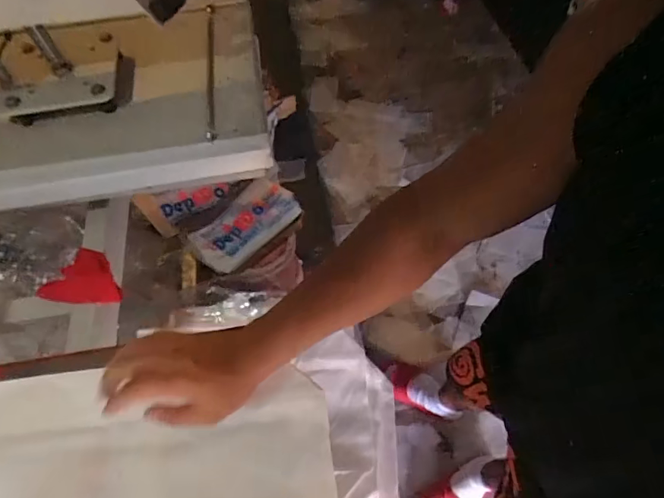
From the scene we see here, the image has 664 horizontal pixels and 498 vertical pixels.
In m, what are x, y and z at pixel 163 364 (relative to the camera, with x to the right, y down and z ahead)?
(-0.162, 0.111, 0.439)

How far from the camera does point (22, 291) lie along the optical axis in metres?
0.871

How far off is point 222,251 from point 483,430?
888 millimetres

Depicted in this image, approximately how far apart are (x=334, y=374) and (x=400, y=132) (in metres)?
1.424

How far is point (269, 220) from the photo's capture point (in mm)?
1122

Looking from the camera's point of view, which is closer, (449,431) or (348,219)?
(449,431)

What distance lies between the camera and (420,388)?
1.318 metres

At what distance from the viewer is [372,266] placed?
45.4cm

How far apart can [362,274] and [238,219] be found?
73.8 cm

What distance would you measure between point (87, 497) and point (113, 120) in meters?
0.545

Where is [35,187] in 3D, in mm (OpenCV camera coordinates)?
(-435, -90, 670)

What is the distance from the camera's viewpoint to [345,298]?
45.9 centimetres

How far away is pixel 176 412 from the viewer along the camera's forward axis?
0.446 meters

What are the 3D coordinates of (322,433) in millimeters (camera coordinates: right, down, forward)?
(-11, 208, 515)

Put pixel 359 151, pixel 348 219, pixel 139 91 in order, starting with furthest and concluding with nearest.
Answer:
pixel 359 151, pixel 348 219, pixel 139 91

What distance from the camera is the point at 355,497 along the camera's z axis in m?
0.814

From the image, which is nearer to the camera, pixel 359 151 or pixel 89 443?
pixel 89 443

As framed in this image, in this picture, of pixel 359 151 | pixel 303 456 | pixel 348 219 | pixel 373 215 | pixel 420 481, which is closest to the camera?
pixel 373 215

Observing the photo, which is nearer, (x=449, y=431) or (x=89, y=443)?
(x=89, y=443)

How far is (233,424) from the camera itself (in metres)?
0.516

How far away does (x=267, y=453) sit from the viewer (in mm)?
508

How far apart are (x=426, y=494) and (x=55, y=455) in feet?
3.409

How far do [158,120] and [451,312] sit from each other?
114.9 centimetres
